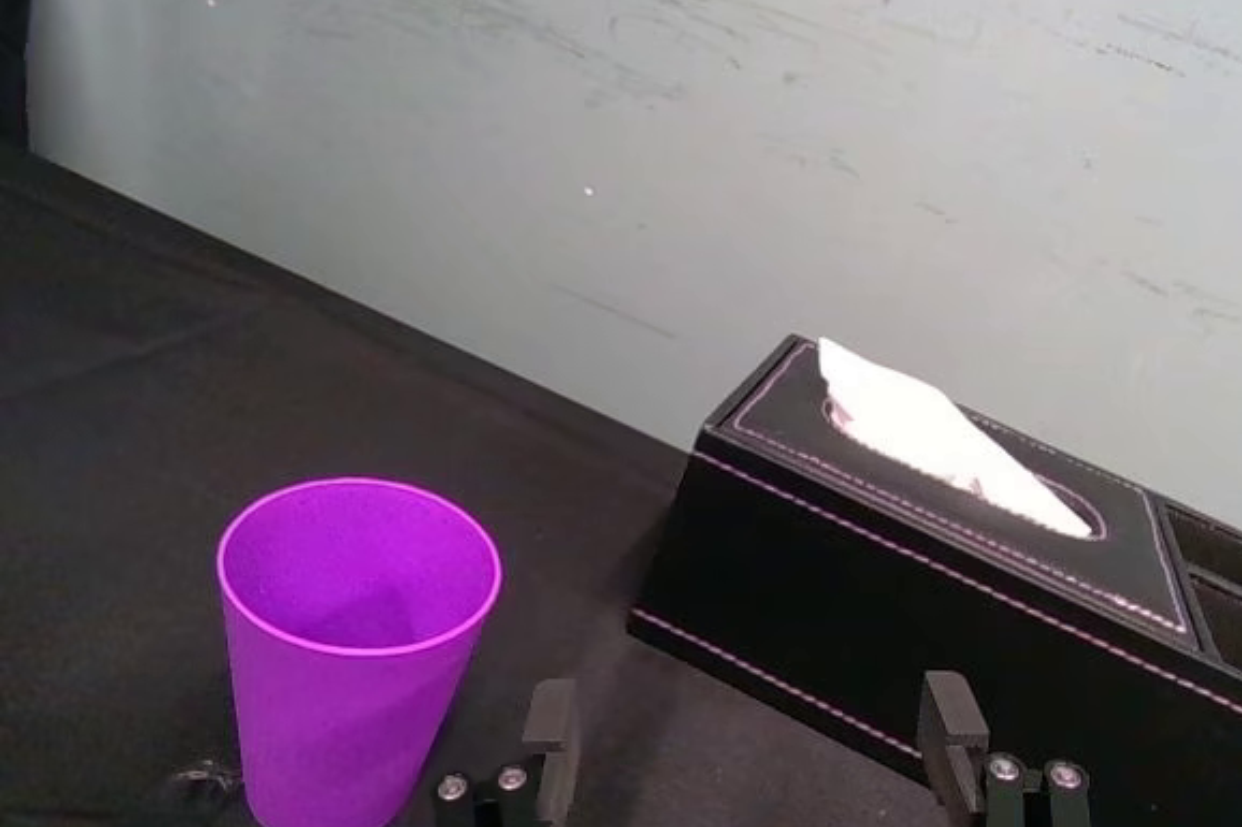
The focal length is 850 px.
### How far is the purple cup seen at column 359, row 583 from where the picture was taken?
approx. 24.2 centimetres

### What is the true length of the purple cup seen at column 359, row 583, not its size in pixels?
approx. 9.4 centimetres

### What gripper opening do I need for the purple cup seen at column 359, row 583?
approx. 5.4 centimetres

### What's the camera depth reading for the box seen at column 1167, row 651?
approx. 25.6 centimetres

